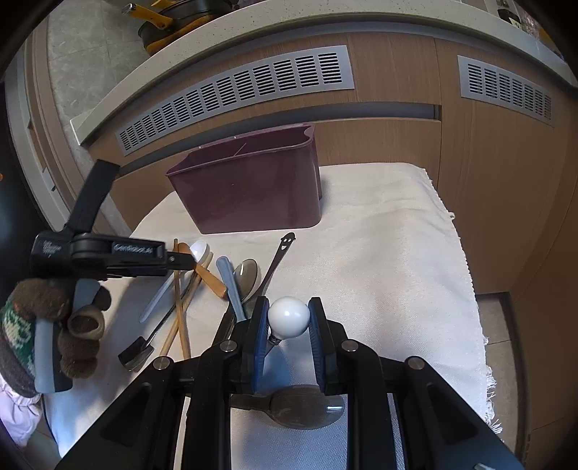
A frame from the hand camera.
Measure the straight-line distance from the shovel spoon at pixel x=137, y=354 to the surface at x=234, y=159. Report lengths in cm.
23.2

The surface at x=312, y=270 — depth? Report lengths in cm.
21.7

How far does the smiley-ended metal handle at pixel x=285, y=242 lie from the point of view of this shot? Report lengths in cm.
25.7

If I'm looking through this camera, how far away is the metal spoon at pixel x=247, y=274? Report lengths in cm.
21.8

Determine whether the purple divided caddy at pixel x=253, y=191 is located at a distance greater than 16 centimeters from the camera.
Yep

